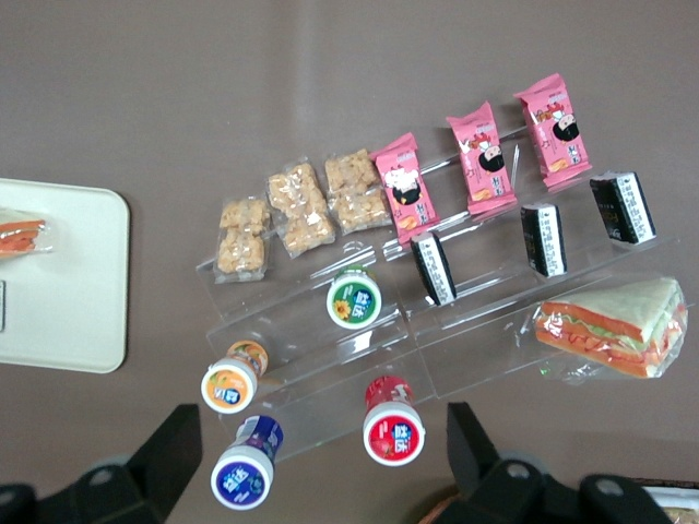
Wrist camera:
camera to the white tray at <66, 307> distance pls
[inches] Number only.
23.9

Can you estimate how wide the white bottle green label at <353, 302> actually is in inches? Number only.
1.7

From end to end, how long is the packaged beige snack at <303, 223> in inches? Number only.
4.3

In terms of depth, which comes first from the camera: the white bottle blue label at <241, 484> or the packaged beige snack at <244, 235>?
white bottle blue label

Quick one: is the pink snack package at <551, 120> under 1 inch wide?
nope

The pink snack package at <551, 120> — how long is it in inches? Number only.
4.7

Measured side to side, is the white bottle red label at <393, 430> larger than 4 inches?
nope

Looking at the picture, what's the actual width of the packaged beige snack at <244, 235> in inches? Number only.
2.6

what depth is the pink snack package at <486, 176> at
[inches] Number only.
19.8

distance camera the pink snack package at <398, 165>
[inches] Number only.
19.9

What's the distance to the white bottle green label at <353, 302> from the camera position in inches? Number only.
16.7

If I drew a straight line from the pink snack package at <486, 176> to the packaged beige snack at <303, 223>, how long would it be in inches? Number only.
9.2

